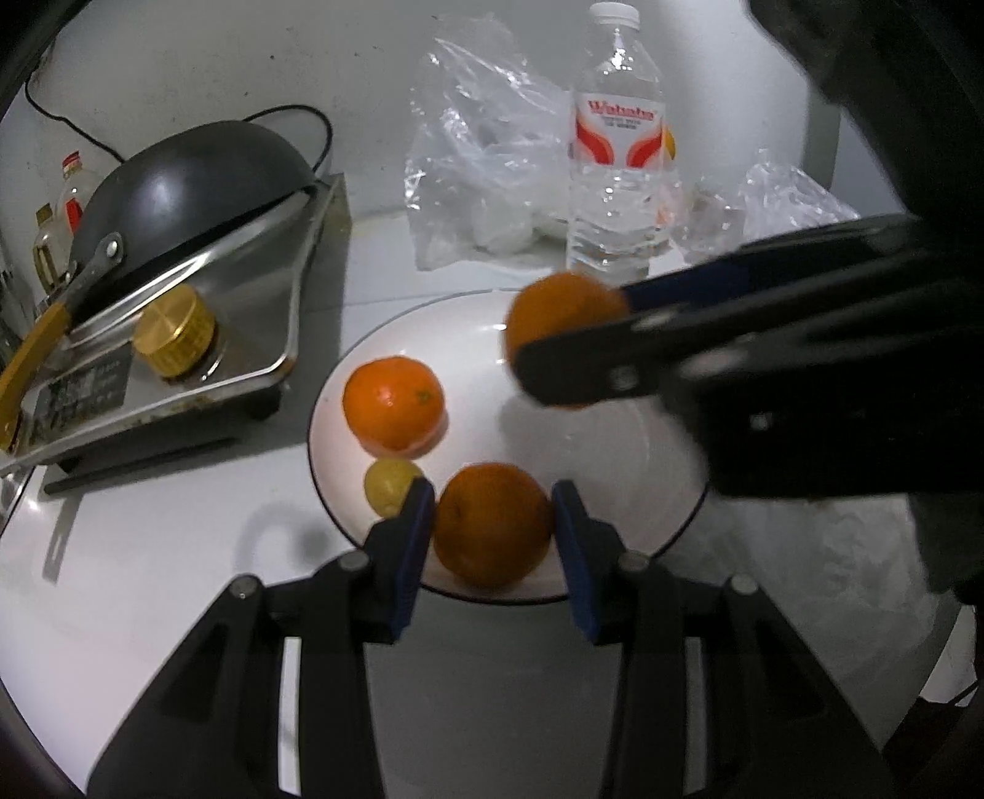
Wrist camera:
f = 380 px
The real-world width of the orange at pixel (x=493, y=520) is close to 3.6cm.
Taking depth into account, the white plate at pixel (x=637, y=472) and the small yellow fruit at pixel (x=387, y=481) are 10.3cm apart.
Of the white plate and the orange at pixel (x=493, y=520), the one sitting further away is the white plate.
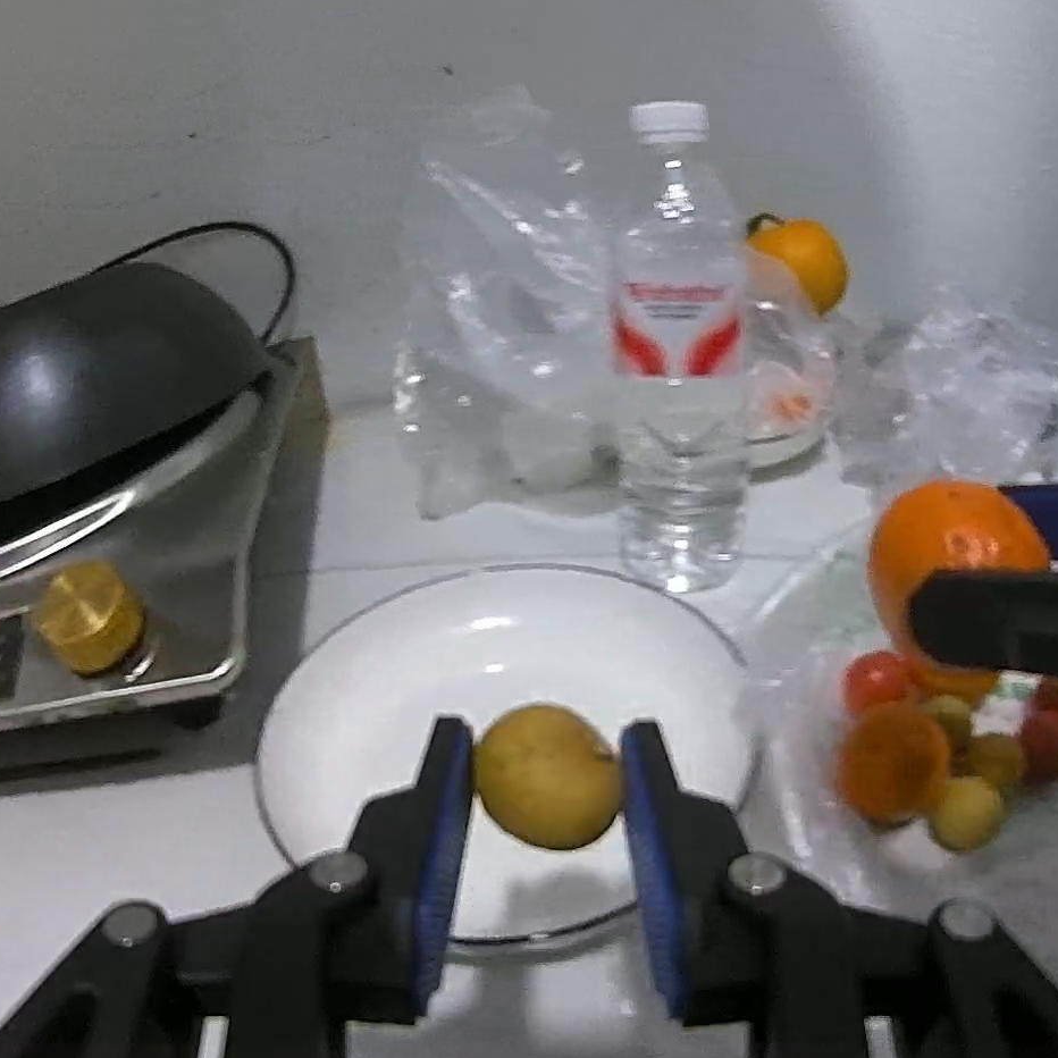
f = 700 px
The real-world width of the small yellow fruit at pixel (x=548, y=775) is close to 2.6cm.
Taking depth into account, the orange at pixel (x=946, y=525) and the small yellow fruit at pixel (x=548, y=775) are 8.8cm apart.
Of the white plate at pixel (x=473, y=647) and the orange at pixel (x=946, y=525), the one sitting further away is the white plate.
